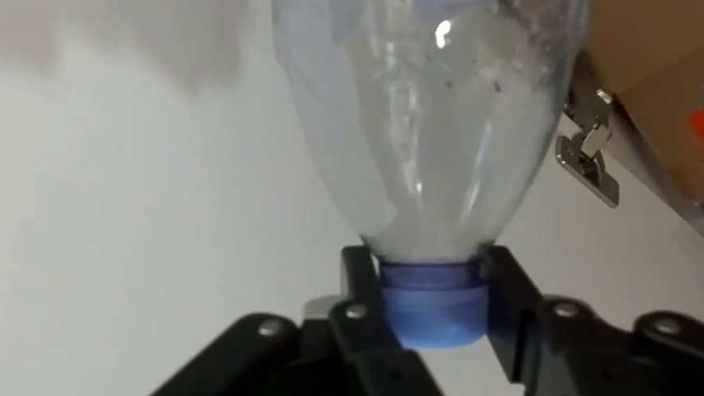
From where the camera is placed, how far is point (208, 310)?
0.205 meters

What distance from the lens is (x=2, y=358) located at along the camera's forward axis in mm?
162

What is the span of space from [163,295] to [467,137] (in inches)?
4.48

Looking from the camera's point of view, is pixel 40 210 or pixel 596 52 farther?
pixel 596 52

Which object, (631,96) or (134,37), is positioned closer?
(134,37)

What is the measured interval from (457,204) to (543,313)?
42mm

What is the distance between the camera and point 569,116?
409 millimetres

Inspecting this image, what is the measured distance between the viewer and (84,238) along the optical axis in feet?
0.616

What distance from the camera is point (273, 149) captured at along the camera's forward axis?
0.250m

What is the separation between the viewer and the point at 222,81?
24.6 centimetres

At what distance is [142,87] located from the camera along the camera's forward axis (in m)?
0.222

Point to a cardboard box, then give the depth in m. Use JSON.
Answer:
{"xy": [695, 40], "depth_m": 0.430}

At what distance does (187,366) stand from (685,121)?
44.5cm

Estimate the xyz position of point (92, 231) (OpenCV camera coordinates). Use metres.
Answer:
(-0.086, 0.011, 0.191)

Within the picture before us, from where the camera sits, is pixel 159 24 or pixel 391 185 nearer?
pixel 391 185

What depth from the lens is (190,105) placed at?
23.2 cm

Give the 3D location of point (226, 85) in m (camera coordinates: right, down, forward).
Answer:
(-0.053, -0.047, 0.247)

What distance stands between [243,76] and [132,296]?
10.9 cm
